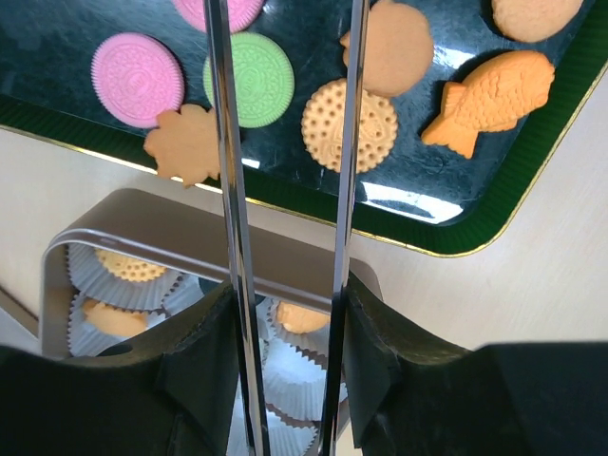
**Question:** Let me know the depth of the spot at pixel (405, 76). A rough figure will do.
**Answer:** 7 inches.

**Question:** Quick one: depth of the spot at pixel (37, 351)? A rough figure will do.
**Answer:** 11 inches.

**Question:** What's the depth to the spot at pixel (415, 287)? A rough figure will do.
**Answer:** 10 inches.

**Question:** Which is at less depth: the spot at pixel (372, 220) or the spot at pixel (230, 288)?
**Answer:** The spot at pixel (230, 288).

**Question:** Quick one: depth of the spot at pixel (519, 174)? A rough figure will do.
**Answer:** 8 inches.

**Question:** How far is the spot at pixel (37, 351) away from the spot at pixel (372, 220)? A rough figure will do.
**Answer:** 10 inches.

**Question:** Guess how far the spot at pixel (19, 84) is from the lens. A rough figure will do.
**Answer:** 8 inches.

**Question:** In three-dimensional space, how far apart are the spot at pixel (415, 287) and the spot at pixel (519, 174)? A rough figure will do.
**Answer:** 4 inches.

